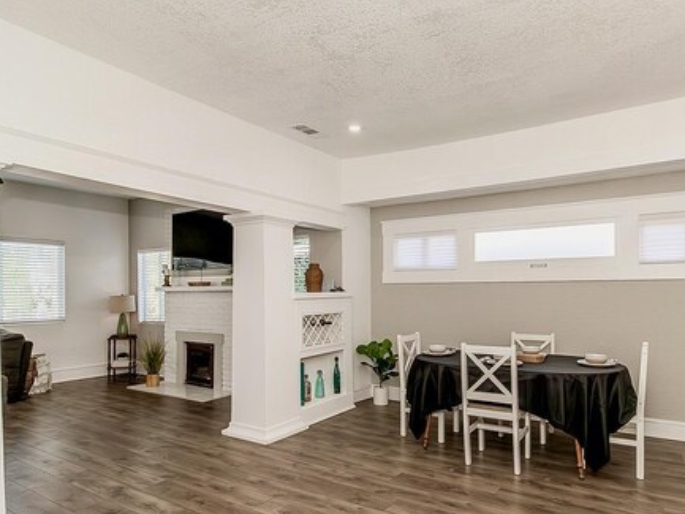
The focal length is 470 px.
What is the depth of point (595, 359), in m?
3.701
